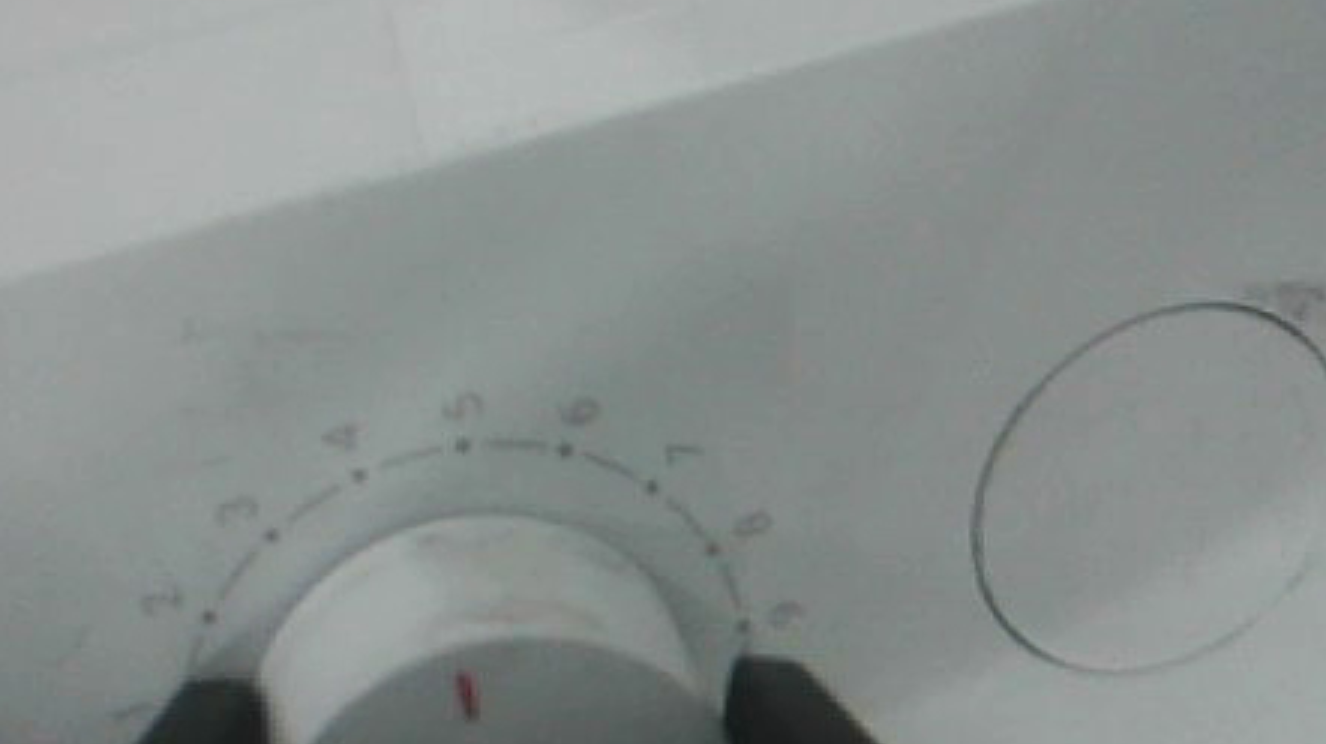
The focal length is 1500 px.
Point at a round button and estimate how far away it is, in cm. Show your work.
Position in the image: (1162, 481)
Edges: (998, 623), (1325, 356)
Apparent size = √((1325 − 998)² + (623 − 356)²) = 422 px
True size ≈ 3.4 cm
Depth = focal length × true size ÷ apparent size = 1500 × 3.4 ÷ 422 = 12.1 cm
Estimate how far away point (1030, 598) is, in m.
0.128
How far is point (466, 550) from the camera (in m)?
0.109
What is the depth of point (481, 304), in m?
0.109
